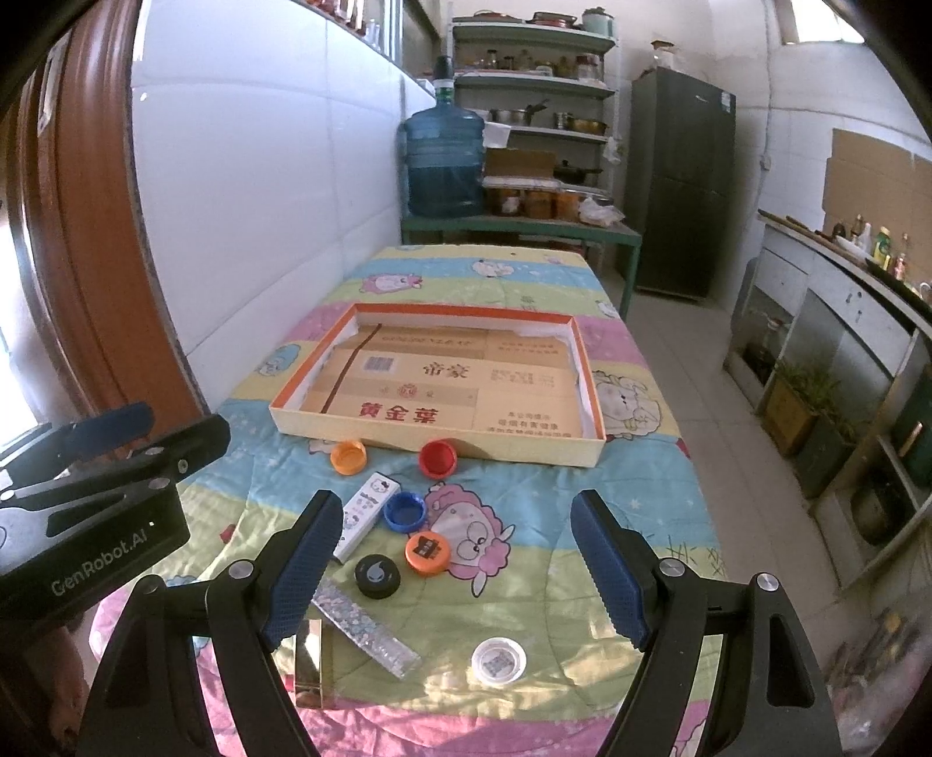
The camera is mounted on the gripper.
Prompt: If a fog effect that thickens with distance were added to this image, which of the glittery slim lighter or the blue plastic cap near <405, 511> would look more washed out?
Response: the blue plastic cap

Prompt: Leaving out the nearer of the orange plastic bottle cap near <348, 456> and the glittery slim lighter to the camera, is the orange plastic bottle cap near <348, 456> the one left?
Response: yes

